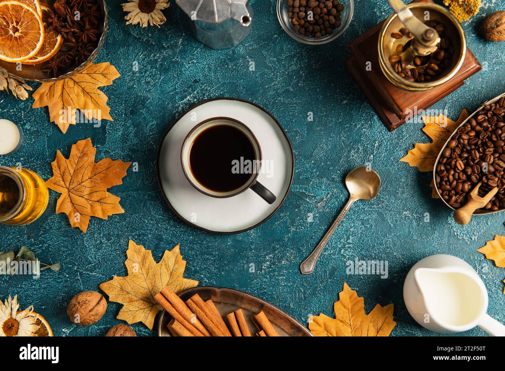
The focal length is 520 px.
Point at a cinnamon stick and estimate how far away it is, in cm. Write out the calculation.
Pixel: (176, 314)
Endpoints: (156, 295), (203, 335)
Size in the image = √((203 - 156)² + (335 - 295)²) = 62 px
Actual size ≈ 6.7 cm
Depth = focal length · actual size / size in the image = 520 · 6.7 / 62 = 56.2 cm
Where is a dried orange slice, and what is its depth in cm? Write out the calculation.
Pixel: (48, 41)
Endpoints: (41, 62), (52, 9)
Size in the image = √((52 - 41)² + (62 - 9)²) = 54 px
Actual size ≈ 5.9 cm
Depth = focal length · actual size / size in the image = 520 · 5.9 / 54 = 56.8 cm
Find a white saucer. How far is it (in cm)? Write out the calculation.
Pixel: (237, 204)
Endpoints: (175, 213), (279, 124)
Size in the image = √((279 - 175)² + (213 - 124)²) = 137 px
Actual size ≈ 14.7 cm
Depth = focal length · actual size / size in the image = 520 · 14.7 / 137 = 55.8 cm
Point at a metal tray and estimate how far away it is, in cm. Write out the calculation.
Pixel: (237, 303)
Endpoints: (164, 310), (309, 331)
Size in the image = √((309 - 164)² + (331 - 310)²) = 147 px
Actual size ≈ 16.2 cm
Depth = focal length · actual size / size in the image = 520 · 16.2 / 147 = 57.3 cm
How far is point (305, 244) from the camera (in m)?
0.593
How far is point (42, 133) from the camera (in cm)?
59.7
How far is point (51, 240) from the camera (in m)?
0.595
